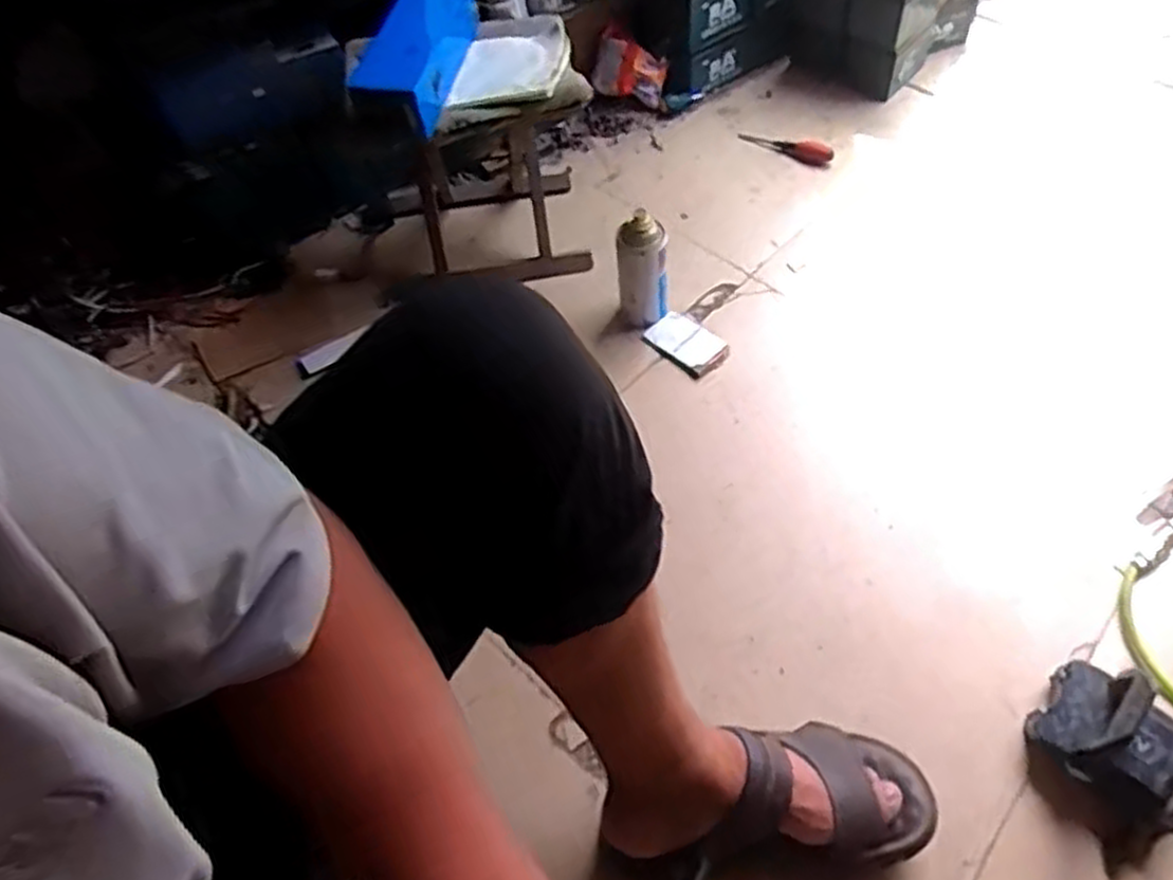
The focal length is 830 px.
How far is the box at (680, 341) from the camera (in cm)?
109.9
